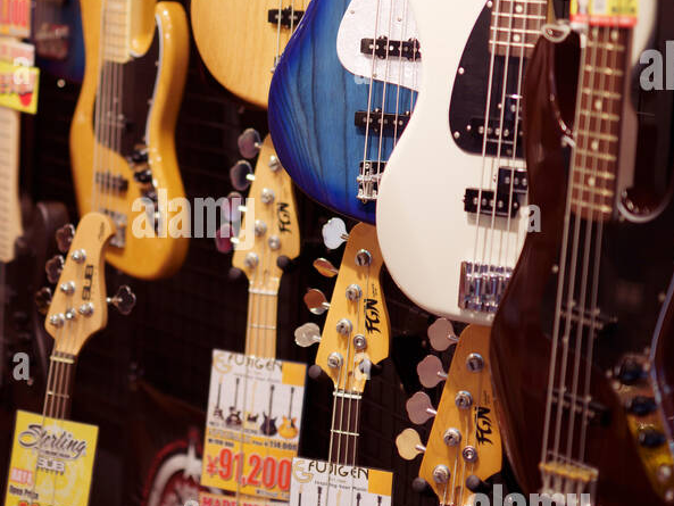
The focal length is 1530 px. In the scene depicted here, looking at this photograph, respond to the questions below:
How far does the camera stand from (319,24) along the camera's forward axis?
231 centimetres

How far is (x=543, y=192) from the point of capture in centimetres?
201

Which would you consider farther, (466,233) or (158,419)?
(158,419)

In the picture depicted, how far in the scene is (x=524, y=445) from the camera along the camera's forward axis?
6.84 feet

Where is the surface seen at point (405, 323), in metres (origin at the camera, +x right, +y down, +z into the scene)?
(0.11, 0.11, 2.43)

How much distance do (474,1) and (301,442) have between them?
0.82m

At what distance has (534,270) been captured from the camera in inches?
80.0

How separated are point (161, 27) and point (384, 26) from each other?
52 centimetres

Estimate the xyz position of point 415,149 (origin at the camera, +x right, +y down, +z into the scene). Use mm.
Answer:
(109, -145, 2166)

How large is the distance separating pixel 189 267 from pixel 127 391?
0.28 metres

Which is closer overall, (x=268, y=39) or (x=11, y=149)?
(x=268, y=39)

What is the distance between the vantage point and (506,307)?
2071 millimetres

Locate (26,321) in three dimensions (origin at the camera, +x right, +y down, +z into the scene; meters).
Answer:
(-0.61, 0.14, 2.98)

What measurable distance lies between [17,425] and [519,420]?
121cm

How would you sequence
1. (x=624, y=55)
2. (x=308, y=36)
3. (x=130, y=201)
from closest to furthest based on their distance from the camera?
(x=624, y=55), (x=308, y=36), (x=130, y=201)

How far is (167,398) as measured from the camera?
2.84 metres

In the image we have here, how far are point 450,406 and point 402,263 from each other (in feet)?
0.79

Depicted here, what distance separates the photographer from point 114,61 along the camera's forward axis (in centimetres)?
271

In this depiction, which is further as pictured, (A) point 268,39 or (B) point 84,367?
(B) point 84,367

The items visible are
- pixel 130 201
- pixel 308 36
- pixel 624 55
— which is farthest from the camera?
pixel 130 201

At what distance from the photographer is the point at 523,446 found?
6.86 feet

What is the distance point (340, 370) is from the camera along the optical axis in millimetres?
2450

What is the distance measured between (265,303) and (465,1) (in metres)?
0.67
